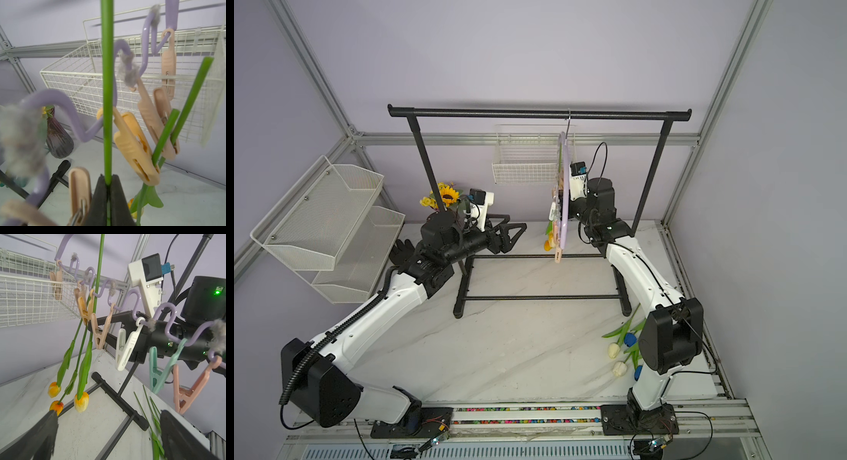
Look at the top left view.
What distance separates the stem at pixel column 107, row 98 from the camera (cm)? 6.0 cm
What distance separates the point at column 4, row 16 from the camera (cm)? 45.3 cm
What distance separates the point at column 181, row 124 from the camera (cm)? 10.9 cm
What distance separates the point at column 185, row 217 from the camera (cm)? 35.5 cm
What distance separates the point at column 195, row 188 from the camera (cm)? 40.1 cm
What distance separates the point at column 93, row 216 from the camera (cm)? 6.1 cm
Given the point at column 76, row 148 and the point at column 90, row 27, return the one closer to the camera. The point at column 90, row 27
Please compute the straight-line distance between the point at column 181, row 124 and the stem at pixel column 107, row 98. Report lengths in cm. 7.9 cm
